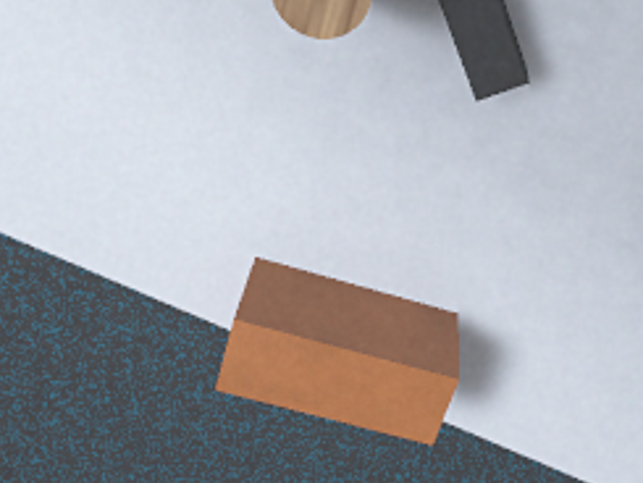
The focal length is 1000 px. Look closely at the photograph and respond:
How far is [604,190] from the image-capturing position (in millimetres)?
420

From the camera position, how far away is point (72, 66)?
1.387 ft

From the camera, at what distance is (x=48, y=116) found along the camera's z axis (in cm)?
43.4

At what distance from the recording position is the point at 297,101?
418 millimetres

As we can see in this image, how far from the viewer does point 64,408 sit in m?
1.277

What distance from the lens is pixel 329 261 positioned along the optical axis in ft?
1.480

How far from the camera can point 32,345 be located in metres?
1.237
